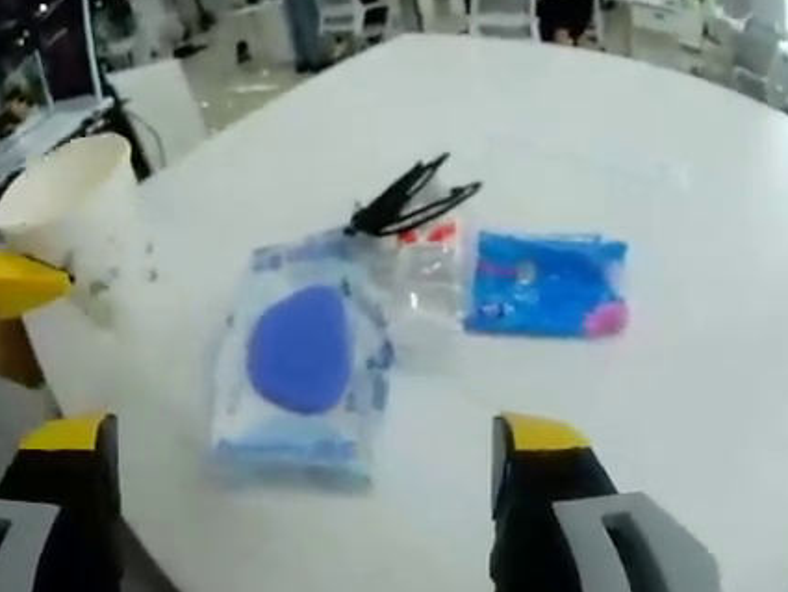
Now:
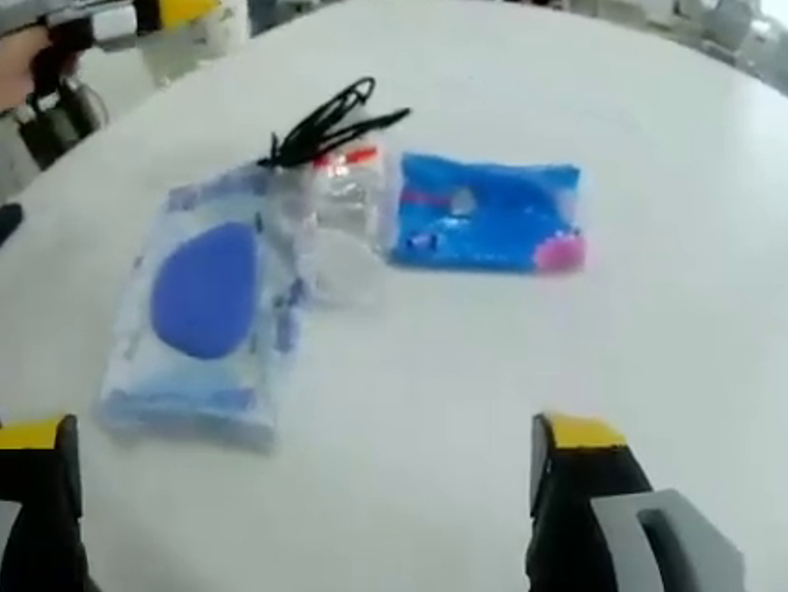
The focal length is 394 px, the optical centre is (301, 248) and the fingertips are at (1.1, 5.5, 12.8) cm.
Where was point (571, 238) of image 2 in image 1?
[617, 306]
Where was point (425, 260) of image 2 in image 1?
[495, 327]
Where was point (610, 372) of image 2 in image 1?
[645, 423]
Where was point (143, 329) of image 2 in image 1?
[243, 385]
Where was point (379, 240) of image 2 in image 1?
[458, 310]
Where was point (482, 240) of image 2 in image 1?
[544, 309]
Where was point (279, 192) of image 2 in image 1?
[362, 258]
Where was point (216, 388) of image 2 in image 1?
[317, 441]
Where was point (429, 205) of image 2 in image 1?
[497, 275]
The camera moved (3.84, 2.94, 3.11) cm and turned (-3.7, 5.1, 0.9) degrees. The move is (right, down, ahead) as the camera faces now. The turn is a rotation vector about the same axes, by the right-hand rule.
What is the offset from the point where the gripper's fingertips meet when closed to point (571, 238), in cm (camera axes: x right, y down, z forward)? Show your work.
Same point in image 1: (617, 306)
Lens distortion: too large to triangulate
Depth by eye ~ 20.5 cm
Right of the camera ~ 17.0 cm
Down from the camera ~ -0.7 cm
Offset = (right, down, depth) - fingertips = (17.0, -0.7, 20.5) - (1.1, 5.5, 12.8) = (15.9, -6.2, 7.7) cm
If I closed now, would that point be between the fingertips? no
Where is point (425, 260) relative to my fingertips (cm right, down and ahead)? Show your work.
Same point in image 1: (495, 327)
Lens distortion: too large to triangulate
Depth by eye ~ 23.7 cm
Right of the camera ~ 7.8 cm
Down from the camera ~ 0.7 cm
Offset = (right, down, depth) - fingertips = (7.8, 0.7, 23.7) - (1.1, 5.5, 12.8) = (6.7, -4.8, 10.9) cm
If I closed now, would that point be between the fingertips? no
